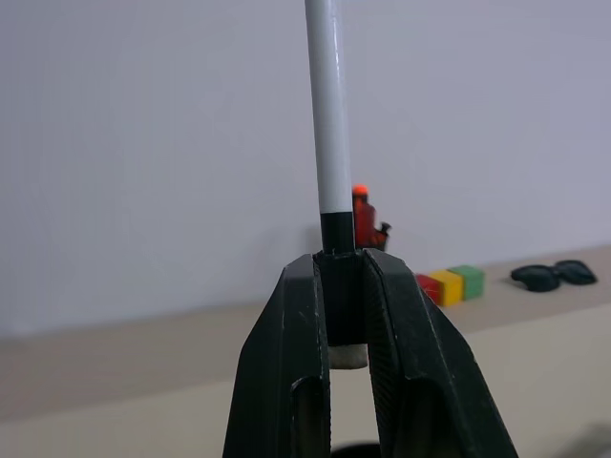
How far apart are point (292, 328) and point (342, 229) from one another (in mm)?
38

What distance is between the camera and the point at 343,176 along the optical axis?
97 millimetres

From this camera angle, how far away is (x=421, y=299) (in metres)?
0.073

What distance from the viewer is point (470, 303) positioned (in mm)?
564

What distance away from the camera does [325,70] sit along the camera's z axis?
9.5 centimetres

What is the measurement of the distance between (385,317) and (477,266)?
0.708m

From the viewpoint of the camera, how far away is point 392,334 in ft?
0.215

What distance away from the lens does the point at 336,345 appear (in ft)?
0.306

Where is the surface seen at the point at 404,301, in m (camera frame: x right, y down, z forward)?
(0.019, 0.013, 0.072)

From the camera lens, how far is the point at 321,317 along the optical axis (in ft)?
0.230

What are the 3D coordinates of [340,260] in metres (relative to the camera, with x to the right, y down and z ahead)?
(0.009, 0.007, 0.095)

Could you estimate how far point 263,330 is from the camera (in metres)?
0.069

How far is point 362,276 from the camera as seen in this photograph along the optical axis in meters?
0.094

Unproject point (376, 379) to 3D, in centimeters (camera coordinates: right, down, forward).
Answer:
(1.4, 2.9, 7.4)

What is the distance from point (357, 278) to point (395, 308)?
2.5 centimetres
